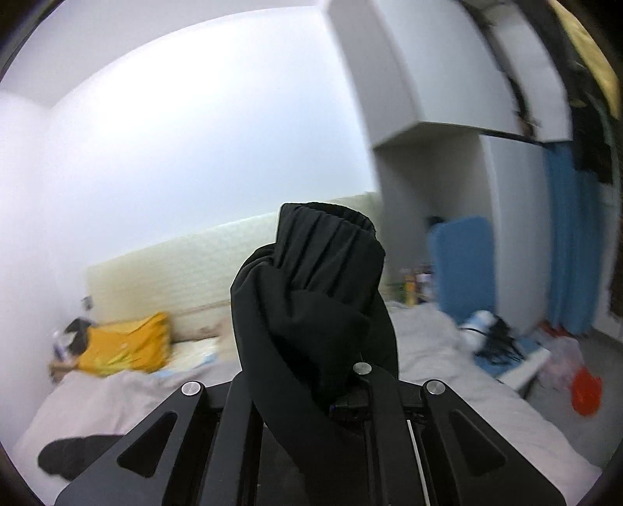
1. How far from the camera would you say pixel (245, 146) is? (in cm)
Pixel (245, 146) sits about 109.0cm away.
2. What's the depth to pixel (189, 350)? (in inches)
Pixel (189, 350) sits about 38.6in away.
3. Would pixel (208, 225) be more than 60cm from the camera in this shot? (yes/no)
yes
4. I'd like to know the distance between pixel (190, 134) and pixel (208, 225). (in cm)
~51.9cm
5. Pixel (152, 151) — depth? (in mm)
1011mm from the camera.
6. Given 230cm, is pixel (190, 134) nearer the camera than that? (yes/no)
yes
